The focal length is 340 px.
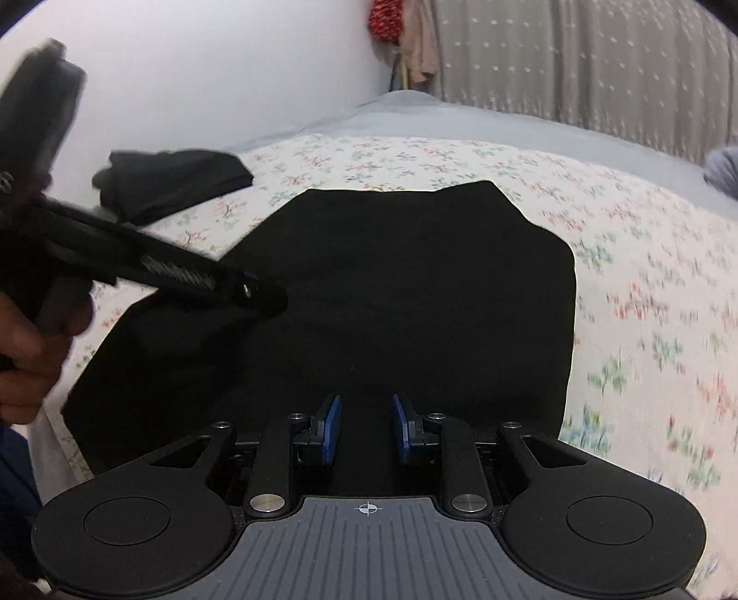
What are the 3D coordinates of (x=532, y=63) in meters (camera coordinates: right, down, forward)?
(0.973, -1.564, 1.490)

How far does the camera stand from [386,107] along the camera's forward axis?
47.09 inches

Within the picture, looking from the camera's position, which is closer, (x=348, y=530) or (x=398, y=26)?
(x=348, y=530)

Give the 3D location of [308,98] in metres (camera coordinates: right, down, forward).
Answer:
(-0.350, -1.225, 1.598)

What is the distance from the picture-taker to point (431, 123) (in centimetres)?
92.8

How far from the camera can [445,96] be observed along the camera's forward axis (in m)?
1.961

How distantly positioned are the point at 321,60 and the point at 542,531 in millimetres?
2149

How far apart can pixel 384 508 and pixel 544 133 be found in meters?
1.142

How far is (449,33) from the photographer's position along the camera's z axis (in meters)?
1.638

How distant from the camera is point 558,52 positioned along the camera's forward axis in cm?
134.2

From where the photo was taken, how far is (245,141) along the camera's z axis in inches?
55.56

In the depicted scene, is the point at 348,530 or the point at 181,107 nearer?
the point at 348,530

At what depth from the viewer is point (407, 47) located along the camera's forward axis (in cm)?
175.6

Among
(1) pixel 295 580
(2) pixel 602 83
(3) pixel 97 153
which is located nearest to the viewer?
(1) pixel 295 580

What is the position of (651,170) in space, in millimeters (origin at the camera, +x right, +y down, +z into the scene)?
(761, -409, 641)

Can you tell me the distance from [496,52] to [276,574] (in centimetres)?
243.0

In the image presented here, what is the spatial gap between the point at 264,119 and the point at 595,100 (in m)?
1.876

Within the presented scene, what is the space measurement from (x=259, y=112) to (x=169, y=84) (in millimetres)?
514

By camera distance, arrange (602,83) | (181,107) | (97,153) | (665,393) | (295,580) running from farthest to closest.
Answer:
1. (602,83)
2. (181,107)
3. (97,153)
4. (665,393)
5. (295,580)

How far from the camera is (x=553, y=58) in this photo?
4.552 feet

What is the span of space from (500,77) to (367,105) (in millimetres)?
1159

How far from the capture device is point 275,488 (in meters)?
0.060

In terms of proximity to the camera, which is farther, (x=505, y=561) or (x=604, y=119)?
(x=604, y=119)
